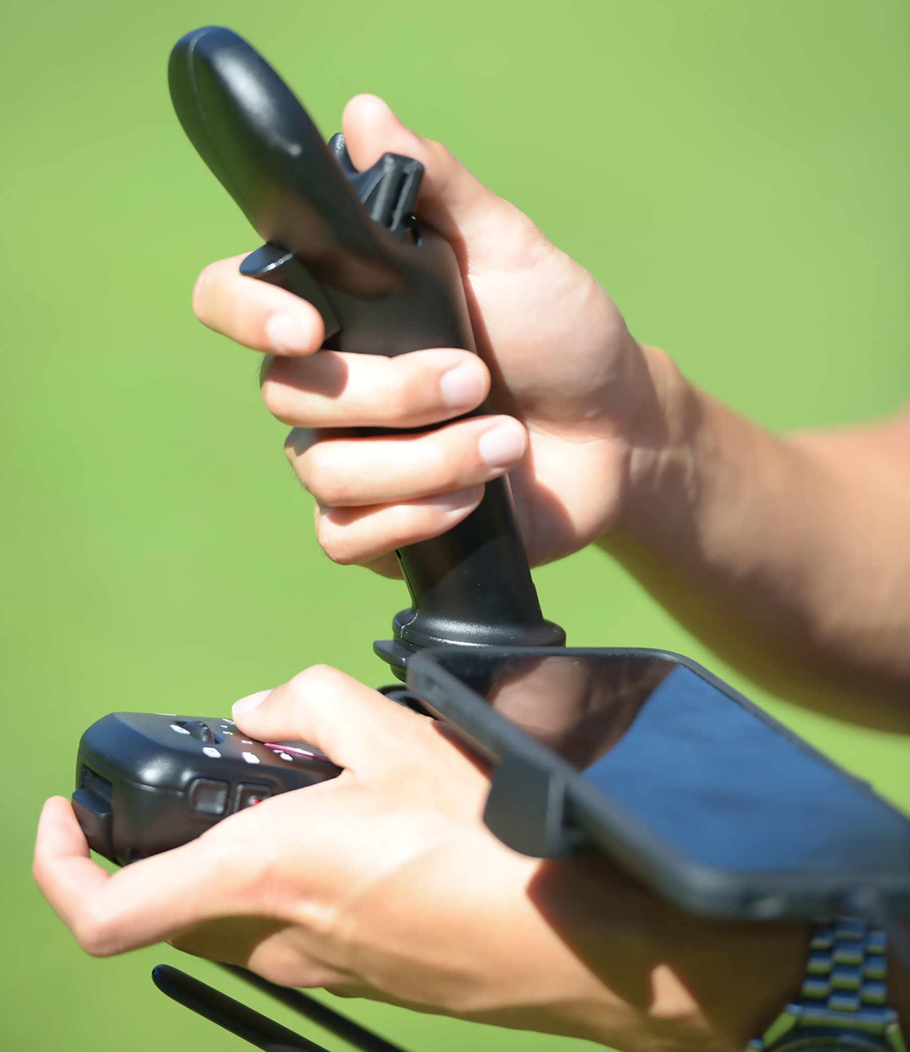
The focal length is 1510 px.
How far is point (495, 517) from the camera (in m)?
0.421
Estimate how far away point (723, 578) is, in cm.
55.7
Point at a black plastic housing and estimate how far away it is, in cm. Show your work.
Position in the image: (358, 305)
Edges: (216, 27), (515, 642)
Size in the image = sqrt((515 - 216)^2 + (642 - 27)^2) = 684 px
Physical size ≈ 17.0 cm
Depth = focal length * physical size / size in the image = 1510 * 17.0 / 684 = 37.5 cm
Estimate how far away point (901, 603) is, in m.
0.574
